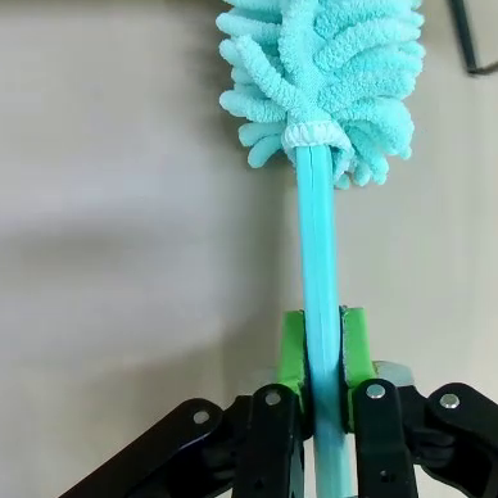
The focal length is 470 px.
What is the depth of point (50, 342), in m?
0.14
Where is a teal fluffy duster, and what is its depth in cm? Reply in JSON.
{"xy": [322, 50], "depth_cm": 13.0}
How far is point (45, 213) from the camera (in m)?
0.15
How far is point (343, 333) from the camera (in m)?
0.13
